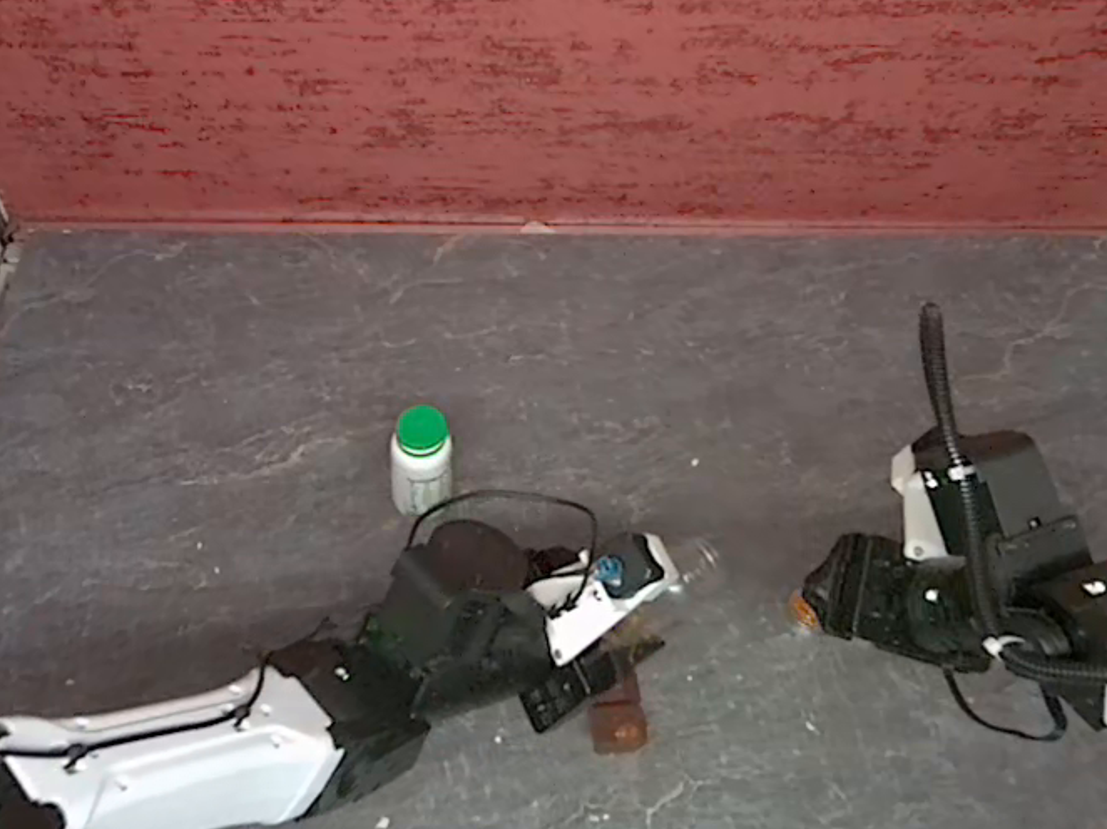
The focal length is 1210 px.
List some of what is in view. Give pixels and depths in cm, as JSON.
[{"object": "brown weekly pill organizer", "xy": [617, 719], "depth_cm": 90.1}]
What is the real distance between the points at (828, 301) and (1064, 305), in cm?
23.0
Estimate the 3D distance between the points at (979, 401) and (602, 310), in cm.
35.8
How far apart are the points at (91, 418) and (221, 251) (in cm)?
22.5
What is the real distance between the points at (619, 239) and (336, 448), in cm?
36.9
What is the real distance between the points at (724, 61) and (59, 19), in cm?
59.7
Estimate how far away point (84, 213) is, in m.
1.28
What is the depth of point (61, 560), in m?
1.01
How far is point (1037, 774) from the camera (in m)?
0.89
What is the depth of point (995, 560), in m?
0.64
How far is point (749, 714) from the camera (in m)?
0.92
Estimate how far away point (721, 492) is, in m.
1.05
